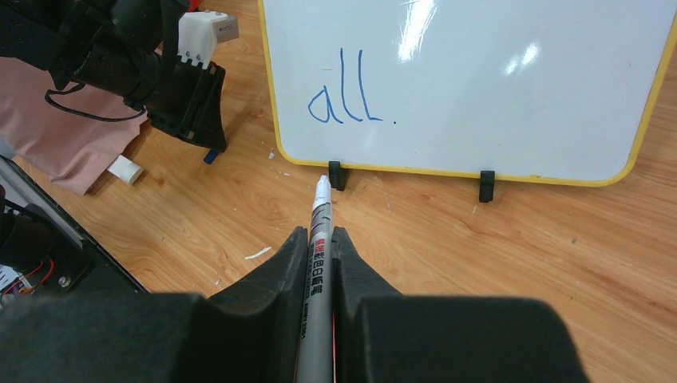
- How far away does the spot at column 112, row 171 sit from the point where this was shot? Reply in plain English.
- Measured from the camera, the spot at column 112, row 171 is 50.2 centimetres away.
- How far away does the spot at column 382, row 147 sit from the point where this was shot? Reply in plain English.
- Measured from the camera, the spot at column 382, row 147 is 36.1 centimetres away.
- How far away does the spot at column 461, row 73 sit from the point where this was shot? Reply in plain English.
- Measured from the camera, the spot at column 461, row 73 is 30.6 centimetres away.
- How far away does the spot at column 106, row 289 sit from the point where this was shot? Reply in plain English.
- Measured from the camera, the spot at column 106, row 289 is 42.7 centimetres away.
- How far away does the spot at column 571, row 254 sit from the point where this was shot? Reply in plain English.
- Measured from the camera, the spot at column 571, row 254 is 31.0 centimetres away.
- How far away does the spot at column 648, row 287 sit from the point where this was shot? Reply in plain English.
- Measured from the camera, the spot at column 648, row 287 is 28.4 centimetres away.
